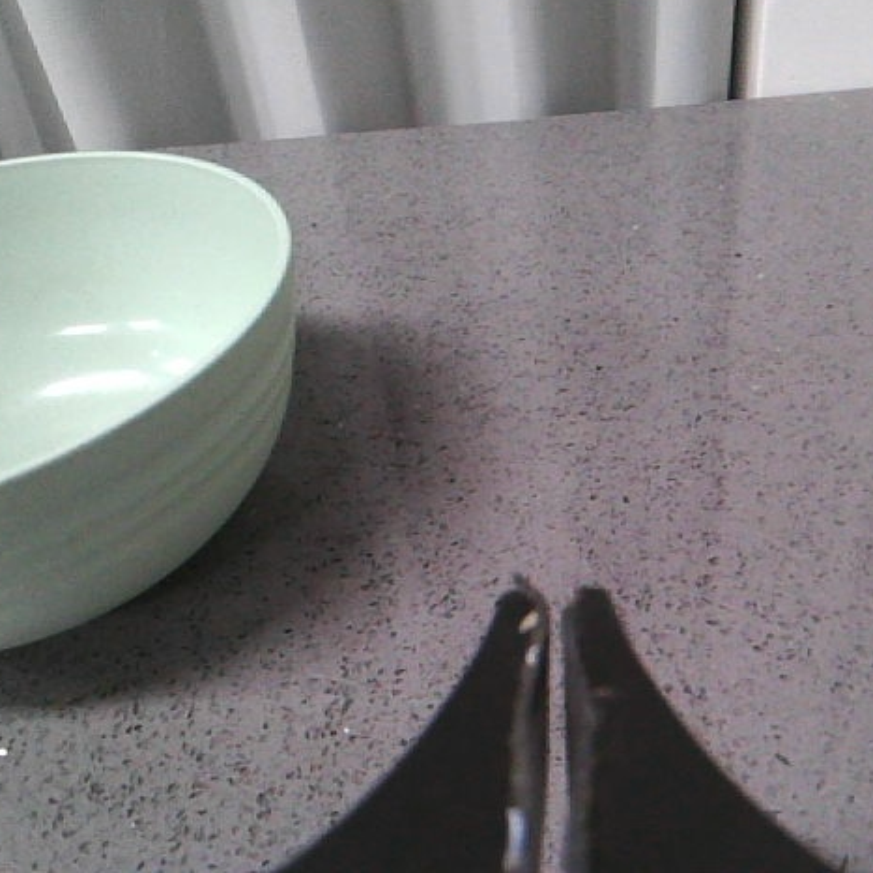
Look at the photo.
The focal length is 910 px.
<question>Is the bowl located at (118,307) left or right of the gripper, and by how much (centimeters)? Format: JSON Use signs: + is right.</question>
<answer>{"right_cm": -16.4}</answer>
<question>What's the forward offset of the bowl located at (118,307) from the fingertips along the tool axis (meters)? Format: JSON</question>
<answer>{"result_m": 0.253}</answer>
